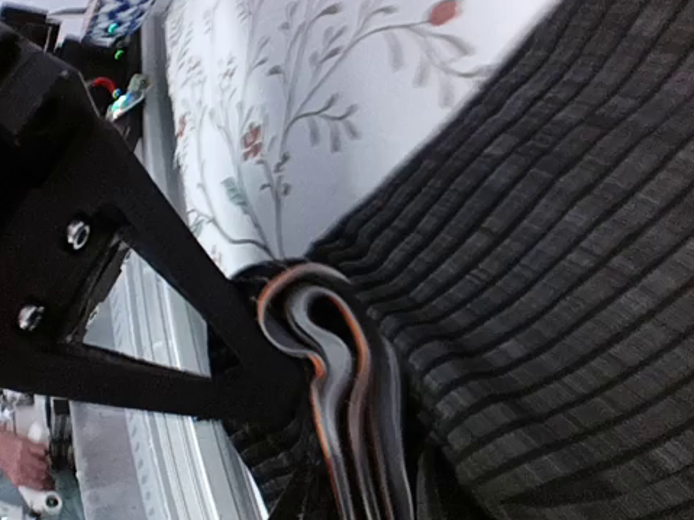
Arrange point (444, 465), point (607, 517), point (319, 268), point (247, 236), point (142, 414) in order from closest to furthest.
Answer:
point (607, 517) < point (444, 465) < point (319, 268) < point (247, 236) < point (142, 414)

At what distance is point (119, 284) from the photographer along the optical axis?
339 mm

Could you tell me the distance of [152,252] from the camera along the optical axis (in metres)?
0.101

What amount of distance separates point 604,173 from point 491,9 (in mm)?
48

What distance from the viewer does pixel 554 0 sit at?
0.083 meters

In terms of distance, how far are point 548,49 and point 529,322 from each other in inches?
2.06

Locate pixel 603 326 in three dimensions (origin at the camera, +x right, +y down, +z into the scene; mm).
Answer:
(41, 11, 71)

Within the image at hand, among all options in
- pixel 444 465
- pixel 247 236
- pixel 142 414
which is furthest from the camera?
pixel 142 414

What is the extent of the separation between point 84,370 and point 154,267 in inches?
1.10

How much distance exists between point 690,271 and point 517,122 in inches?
1.74

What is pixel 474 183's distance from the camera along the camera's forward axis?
3.79 inches

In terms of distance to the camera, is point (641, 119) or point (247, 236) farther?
point (247, 236)

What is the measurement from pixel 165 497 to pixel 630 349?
25.8 centimetres

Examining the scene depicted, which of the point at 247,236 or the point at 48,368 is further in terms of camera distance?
the point at 247,236

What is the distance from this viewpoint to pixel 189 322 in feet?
0.798

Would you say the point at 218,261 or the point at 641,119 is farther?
the point at 218,261

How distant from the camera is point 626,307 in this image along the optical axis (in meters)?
0.068

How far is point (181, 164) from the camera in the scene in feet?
0.804

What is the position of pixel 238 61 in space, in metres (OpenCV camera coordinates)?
(-0.048, -0.085, 0.198)

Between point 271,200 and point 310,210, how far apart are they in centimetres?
2.5

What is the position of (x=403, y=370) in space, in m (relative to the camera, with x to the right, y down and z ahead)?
(0.011, 0.022, 0.098)

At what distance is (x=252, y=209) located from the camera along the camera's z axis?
0.581 feet

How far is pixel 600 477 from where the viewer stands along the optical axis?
65mm
